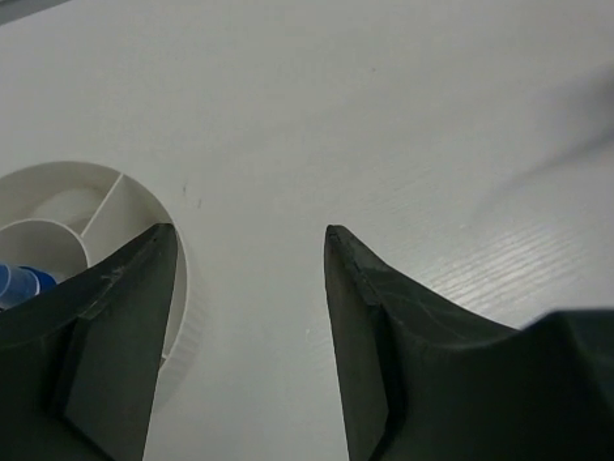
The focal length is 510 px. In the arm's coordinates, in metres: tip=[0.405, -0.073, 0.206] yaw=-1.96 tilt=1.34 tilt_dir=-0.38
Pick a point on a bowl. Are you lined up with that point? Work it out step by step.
Bowl: pixel (11, 210)
Where the gripper would land if it went straight down: (270, 341)
Error right in the image ≈ -0.144 m
Error up in the image ≈ 0.060 m
Image right, in the arm's axes = (cos(yaw), sin(yaw)) = (cos(-1.96), sin(-1.96)) = (-0.379, -0.925)
Image up, in the arm's axes = (-sin(yaw), cos(yaw)) = (0.925, -0.379)
Move = error right × image right + error up × image up = -0.144 × (-0.379, -0.925) + 0.060 × (0.925, -0.379) = (0.110, 0.110) m
New position = tip + move = (0.405, -0.073) + (0.110, 0.110) = (0.515, 0.037) m
Distance to move = √(0.110² + 0.110²) = 0.156 m
Lined up (within 0.02 m)? 0.156 ≥ 0.02, so no
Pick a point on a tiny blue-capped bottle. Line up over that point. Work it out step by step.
Tiny blue-capped bottle: pixel (11, 285)
Where the gripper would land if it went straight down: (270, 341)
Error right in the image ≈ -0.094 m
Error up in the image ≈ -0.002 m
Image right, in the arm's axes = (cos(yaw), sin(yaw)) = (cos(-1.96), sin(-1.96)) = (-0.379, -0.925)
Image up, in the arm's axes = (-sin(yaw), cos(yaw)) = (0.925, -0.379)
Move = error right × image right + error up × image up = -0.094 × (-0.379, -0.925) + (-0.002) × (0.925, -0.379) = (0.034, 0.088) m
New position = tip + move = (0.405, -0.073) + (0.034, 0.088) = (0.439, 0.015) m
Distance to move = √(0.034² + 0.088²) = 0.094 m
Lined up before moving (within 0.02 m)? 0.094 ≥ 0.02, so no
